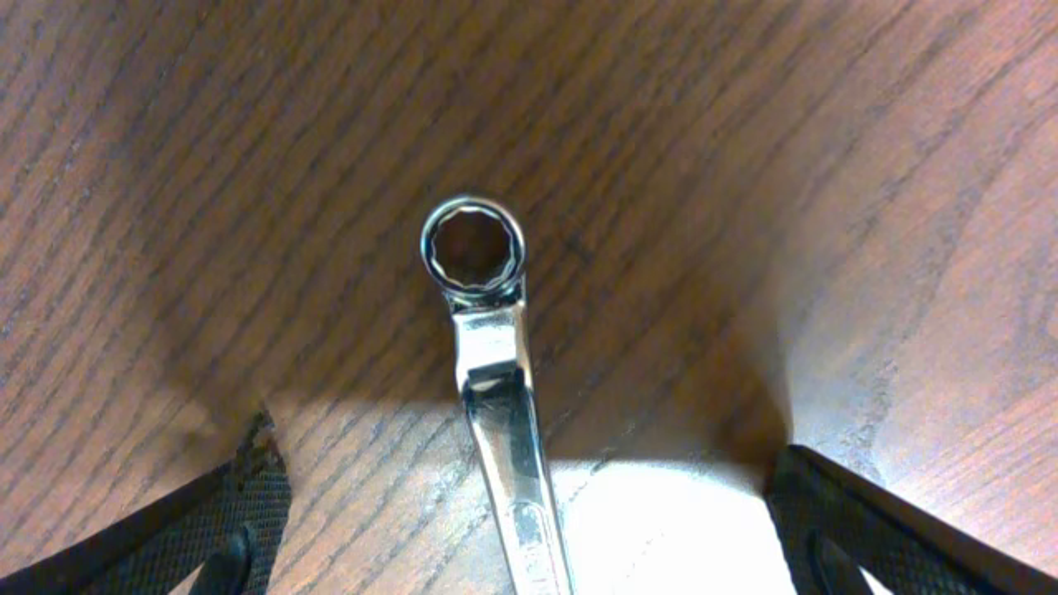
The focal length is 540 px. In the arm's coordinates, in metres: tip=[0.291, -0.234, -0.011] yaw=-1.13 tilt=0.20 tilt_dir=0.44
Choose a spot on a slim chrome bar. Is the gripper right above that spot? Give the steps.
Slim chrome bar: pixel (471, 247)
Going straight down, the gripper lands at: (523, 491)
Gap right in the image: about -0.009 m
Gap up in the image: about 0.043 m
Image right, in the arm's axes = (cos(yaw), sin(yaw)) = (cos(-1.13), sin(-1.13)) = (0.427, -0.904)
Image up, in the arm's axes = (-sin(yaw), cos(yaw)) = (0.904, 0.427)
Move = gap right * image right + gap up * image up = -0.009 * (0.427, -0.904) + 0.043 * (0.904, 0.427) = (0.035, 0.026) m
New position = tip + move = (0.291, -0.234) + (0.035, 0.026) = (0.326, -0.208) m
Length of the move = sqrt(0.035^2 + 0.026^2) = 0.044 m
Lined up (within 0.02 m)? 0.044 >= 0.02, so no
